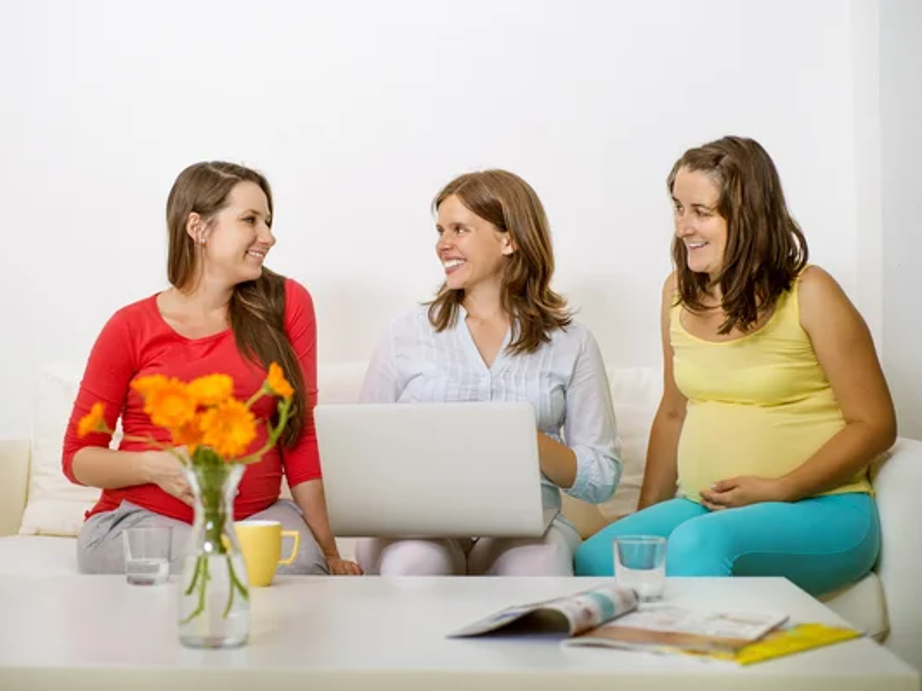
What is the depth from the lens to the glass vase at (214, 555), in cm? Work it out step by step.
Opposite edges: (219, 465), (212, 648)
Physical size parallel to the image plane: about 22.0 cm
Size in the image = sqrt((219 - 212)^2 + (648 - 465)^2) = 183 px
Focal length: about 1220 px
Distance = focal length * physical size / size in the image = 1220 * 22.0 / 183 = 146.7 cm
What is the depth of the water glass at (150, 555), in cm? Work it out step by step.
Opposite edges: (147, 526), (147, 584)
Physical size parallel to the image plane: about 8.9 cm
Size in the image = 584 - 526 = 58 px
Distance = focal length * physical size / size in the image = 1220 * 8.9 / 58 = 187.2 cm
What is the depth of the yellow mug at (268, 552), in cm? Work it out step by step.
Opposite edges: (264, 519), (264, 587)
Physical size parallel to the image plane: about 10.2 cm
Size in the image = 587 - 519 = 68 px
Distance = focal length * physical size / size in the image = 1220 * 10.2 / 68 = 183.0 cm
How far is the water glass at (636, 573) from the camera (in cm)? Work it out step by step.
Opposite edges: (641, 535), (641, 602)
Physical size parallel to the image plane: about 9.1 cm
Size in the image = 602 - 535 = 67 px
Distance = focal length * physical size / size in the image = 1220 * 9.1 / 67 = 165.7 cm
